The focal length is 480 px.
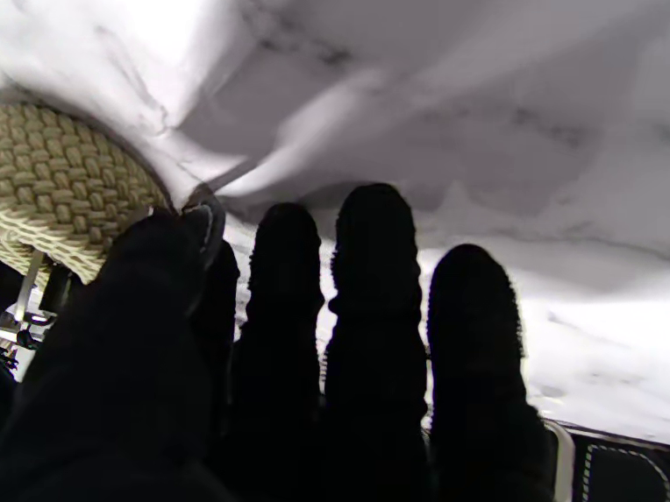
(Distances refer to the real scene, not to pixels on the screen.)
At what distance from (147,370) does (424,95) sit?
6.0 centimetres

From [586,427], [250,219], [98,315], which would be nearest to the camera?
[98,315]

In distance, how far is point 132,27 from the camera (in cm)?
8.2

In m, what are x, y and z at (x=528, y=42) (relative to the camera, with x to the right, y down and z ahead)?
(0.025, -0.027, 0.068)

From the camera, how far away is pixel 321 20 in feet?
0.236

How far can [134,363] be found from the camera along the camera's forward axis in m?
0.064

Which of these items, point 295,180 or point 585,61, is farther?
point 295,180

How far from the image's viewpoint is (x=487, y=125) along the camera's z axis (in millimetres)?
83

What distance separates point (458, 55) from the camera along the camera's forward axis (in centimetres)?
7.2

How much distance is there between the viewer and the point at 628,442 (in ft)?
0.735

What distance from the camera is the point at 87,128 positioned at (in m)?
0.116

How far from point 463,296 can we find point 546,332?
0.184 ft

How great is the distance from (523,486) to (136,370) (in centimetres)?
8.0

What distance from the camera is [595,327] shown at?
0.447ft

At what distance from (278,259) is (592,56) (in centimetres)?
7.0

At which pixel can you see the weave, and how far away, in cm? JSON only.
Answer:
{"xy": [46, 177], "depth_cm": 10.8}

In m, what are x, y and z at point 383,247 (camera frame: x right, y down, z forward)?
(0.009, -0.001, 0.098)

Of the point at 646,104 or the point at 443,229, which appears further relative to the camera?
the point at 443,229
